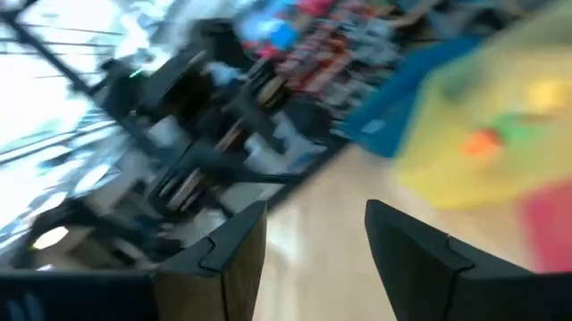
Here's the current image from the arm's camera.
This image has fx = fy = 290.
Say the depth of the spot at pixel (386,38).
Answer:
I'd say 2.077 m.
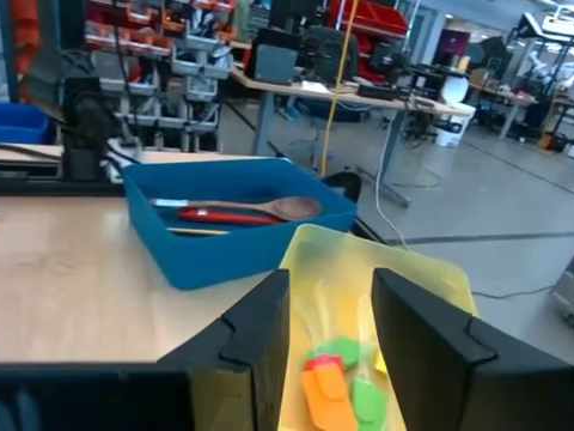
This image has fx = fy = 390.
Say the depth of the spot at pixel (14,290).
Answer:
I'd say 0.353 m.
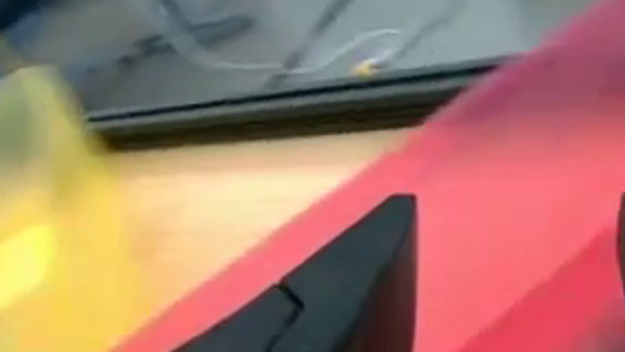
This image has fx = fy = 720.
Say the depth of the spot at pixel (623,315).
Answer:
I'd say 0.201 m.
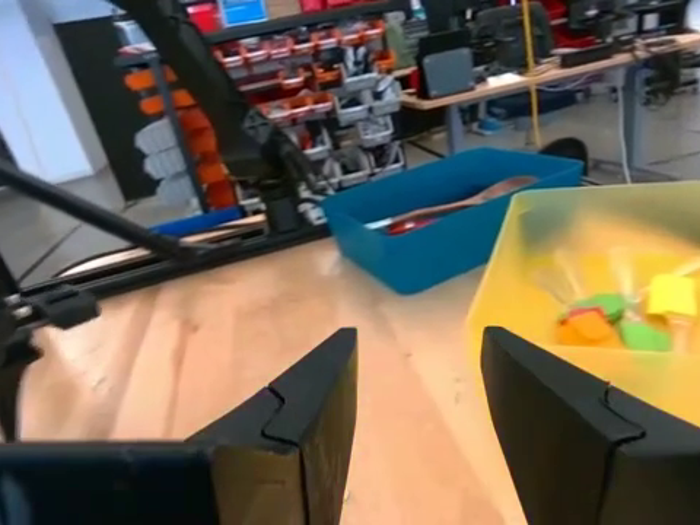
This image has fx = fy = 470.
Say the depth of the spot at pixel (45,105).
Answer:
I'd say 4.595 m.
